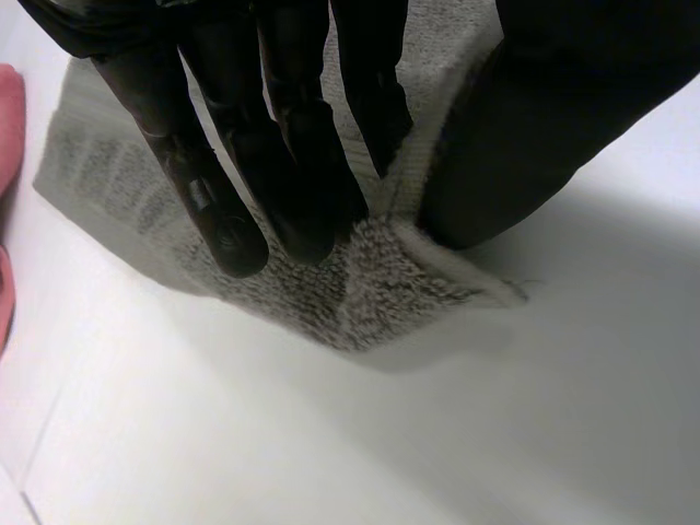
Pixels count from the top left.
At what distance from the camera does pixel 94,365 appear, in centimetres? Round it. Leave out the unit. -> 27
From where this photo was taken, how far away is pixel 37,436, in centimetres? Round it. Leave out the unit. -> 28
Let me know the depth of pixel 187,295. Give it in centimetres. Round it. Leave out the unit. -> 23
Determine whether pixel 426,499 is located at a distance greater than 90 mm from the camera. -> yes
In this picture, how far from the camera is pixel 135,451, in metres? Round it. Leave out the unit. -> 0.24
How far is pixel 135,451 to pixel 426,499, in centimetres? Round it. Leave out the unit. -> 17
